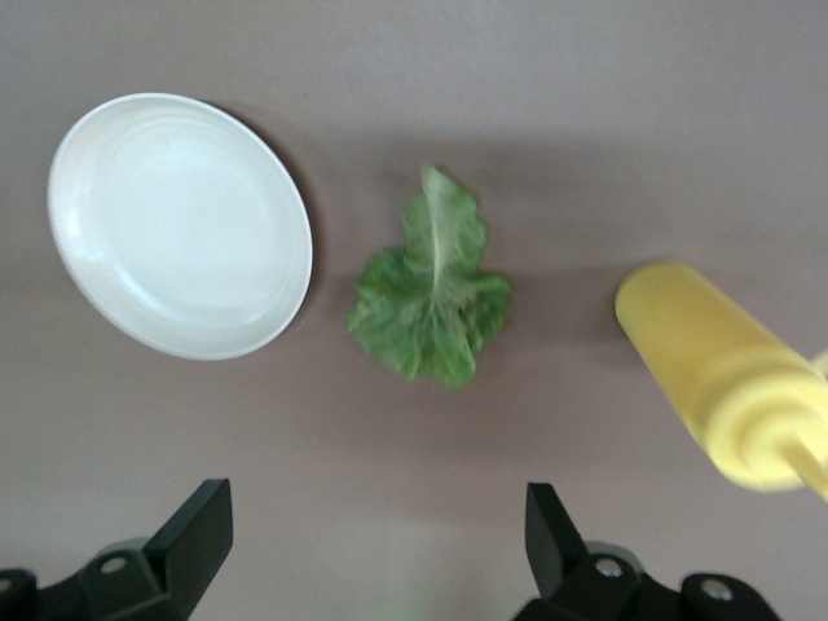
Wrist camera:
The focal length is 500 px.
> to get to the mustard bottle, which way does the gripper go and how far on each axis
Use centimeters. Positive means right and down and forward.
[15.6, -2.0, 7.6]
> Could you work out how far sideways the hand must move to line up with the lettuce leaf in centimeters? Use signs: + is right.
2.3
> How far does the arm still need to advance before the fingertips are even with the lettuce leaf in centimeters?
21.6
